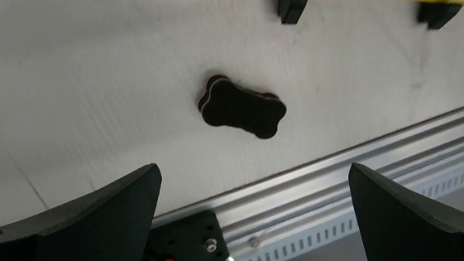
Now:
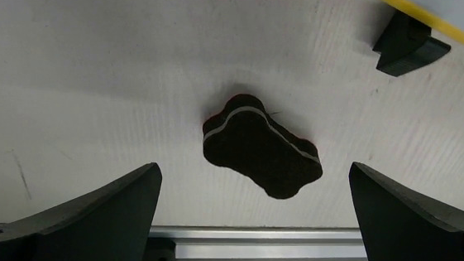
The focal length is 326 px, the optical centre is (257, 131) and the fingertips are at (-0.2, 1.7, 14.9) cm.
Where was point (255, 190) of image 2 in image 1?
[251, 140]
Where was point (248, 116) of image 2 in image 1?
[220, 84]
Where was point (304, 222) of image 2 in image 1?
[301, 159]
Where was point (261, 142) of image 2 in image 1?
[236, 99]
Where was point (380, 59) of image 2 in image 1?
[281, 18]
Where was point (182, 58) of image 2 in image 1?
[168, 66]
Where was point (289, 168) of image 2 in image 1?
[263, 111]
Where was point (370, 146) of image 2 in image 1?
[312, 80]
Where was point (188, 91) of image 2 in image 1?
[179, 87]
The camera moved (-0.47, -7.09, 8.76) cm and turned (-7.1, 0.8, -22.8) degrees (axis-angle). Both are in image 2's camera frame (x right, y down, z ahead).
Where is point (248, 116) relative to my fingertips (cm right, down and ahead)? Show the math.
Same point in image 1: (220, 84)
Lens distortion: small
Corrected for the turn = (220, 84) rotated by (7.1, -0.8, 22.8) degrees = (244, 31)
Parallax in y = 31 − 116 = -85 px
Pixels from centre = 31 − 131 = -100 px
Depth = (focal length × move down − pixels from centre × move ahead) ÷ parallax = (326 × (-7.09) − (-100) × 8.76) ÷ (-85) = (-2311.34 − (-876)) ÷ (-85) = -1435.34 ÷ (-85) = 16.9 cm
Right of the camera = (x − centre x) × depth ÷ focal length = (248 − 257) × 16.9 ÷ 326 = -0.5 cm
Down from the camera = (y − centre y) × depth ÷ focal length = (116 − 131) × 16.9 ÷ 326 = -0.8 cm
Offset = (right, down, depth) − fingertips = (-0.5, -0.8, 16.9) − (-0.2, 1.7, 14.9) = (-0.3, -2.5, 2.0) cm
If I closed now, would that point be between the fingertips? no
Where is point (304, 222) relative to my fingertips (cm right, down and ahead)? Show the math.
Same point in image 1: (301, 159)
Lens distortion: small
Corrected for the turn = (301, 159) rotated by (7.1, -0.8, 22.8) degrees = (290, 133)
Parallax in y = 133 − 222 = -89 px
Pixels from centre = 133 − 131 = 2 px
Depth = (focal length × move down − pixels from centre × move ahead) ÷ parallax = (326 × (-7.09) − 2 × 8.76) ÷ (-89) = (-2311.34 − 17.52) ÷ (-89) = -2328.86 ÷ (-89) = 26.2 cm
Right of the camera = (x − centre x) × depth ÷ focal length = (304 − 257) × 26.2 ÷ 326 = 3.8 cm
Down from the camera = (y − centre y) × depth ÷ focal length = (222 − 131) × 26.2 ÷ 326 = 7.3 cm
Offset = (right, down, depth) − fingertips = (3.8, 7.3, 26.2) − (-0.2, 1.7, 14.9) = (4.0, 5.6, 11.3) cm
If I closed now, would that point be between the fingertips? no
